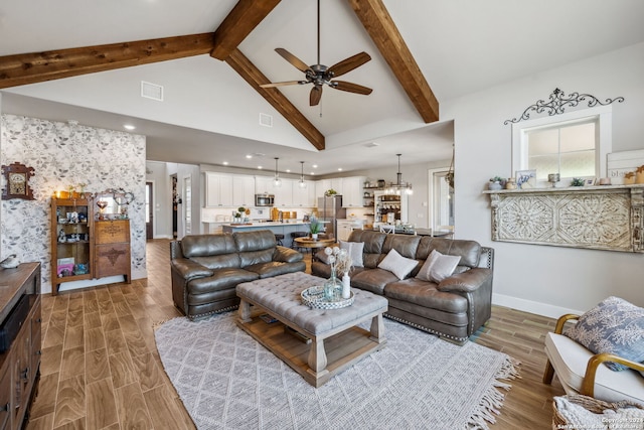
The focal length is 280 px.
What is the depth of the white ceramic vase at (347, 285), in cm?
261.9
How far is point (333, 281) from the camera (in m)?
2.64
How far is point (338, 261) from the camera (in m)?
2.67
